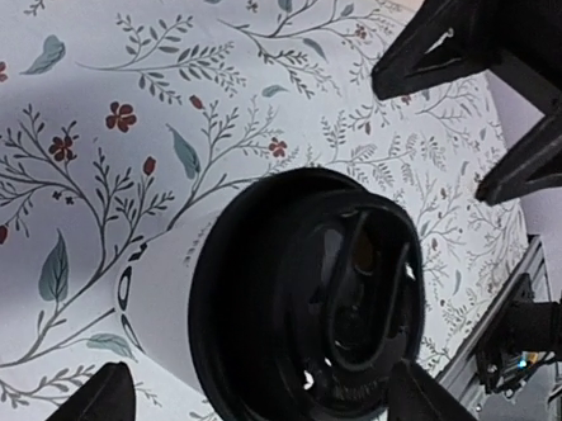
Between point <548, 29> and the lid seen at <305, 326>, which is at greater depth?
Point <548, 29> is further away.

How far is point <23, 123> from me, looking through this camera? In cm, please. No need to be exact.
Roughly 17 cm.

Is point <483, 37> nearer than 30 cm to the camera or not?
yes

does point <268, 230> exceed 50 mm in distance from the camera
yes

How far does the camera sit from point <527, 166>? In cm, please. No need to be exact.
It's roughly 12 cm from the lens.

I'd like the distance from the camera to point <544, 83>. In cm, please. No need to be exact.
Roughly 16 cm.

